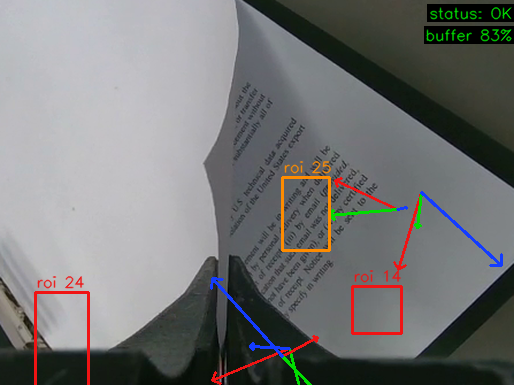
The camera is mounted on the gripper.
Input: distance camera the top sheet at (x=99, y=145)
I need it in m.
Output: 0.23 m, roughly.
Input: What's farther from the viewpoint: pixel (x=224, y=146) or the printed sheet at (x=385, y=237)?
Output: I think pixel (x=224, y=146).
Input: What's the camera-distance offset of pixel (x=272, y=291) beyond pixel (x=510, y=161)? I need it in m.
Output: Approximately 0.04 m.
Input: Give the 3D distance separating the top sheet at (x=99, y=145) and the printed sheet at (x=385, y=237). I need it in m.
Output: approx 0.15 m
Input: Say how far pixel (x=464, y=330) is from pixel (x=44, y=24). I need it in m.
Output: That's roughly 0.25 m.
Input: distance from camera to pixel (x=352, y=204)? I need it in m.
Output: Pixel (x=352, y=204) sits about 0.16 m away.
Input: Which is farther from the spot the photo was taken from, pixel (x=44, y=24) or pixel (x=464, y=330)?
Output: Pixel (x=44, y=24) sits farther back.
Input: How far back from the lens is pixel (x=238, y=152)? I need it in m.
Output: Depth: 0.18 m.
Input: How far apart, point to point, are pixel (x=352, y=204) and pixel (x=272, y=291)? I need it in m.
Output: About 0.05 m.
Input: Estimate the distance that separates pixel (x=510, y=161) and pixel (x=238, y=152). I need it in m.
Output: Around 0.10 m.
